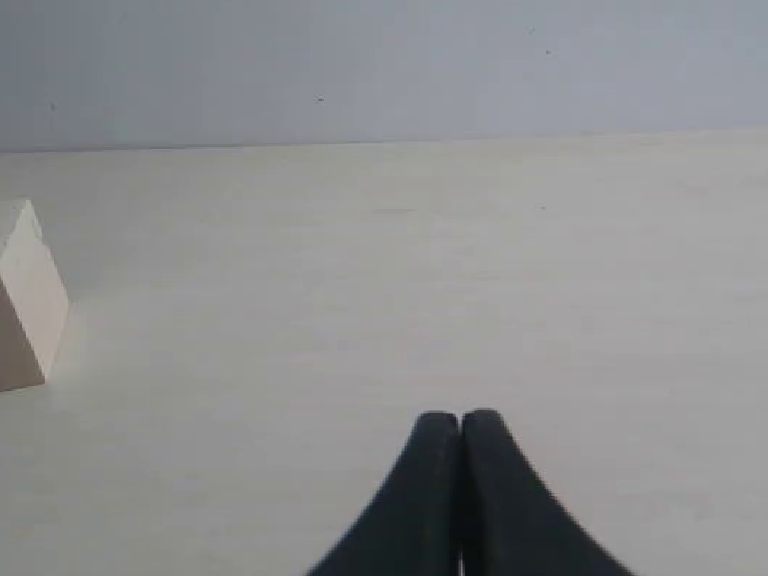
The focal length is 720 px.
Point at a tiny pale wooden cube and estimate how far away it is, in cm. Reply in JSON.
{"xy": [26, 299], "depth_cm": 40.8}
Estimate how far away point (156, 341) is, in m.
0.433
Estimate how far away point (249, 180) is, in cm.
61.9
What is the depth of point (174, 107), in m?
0.682
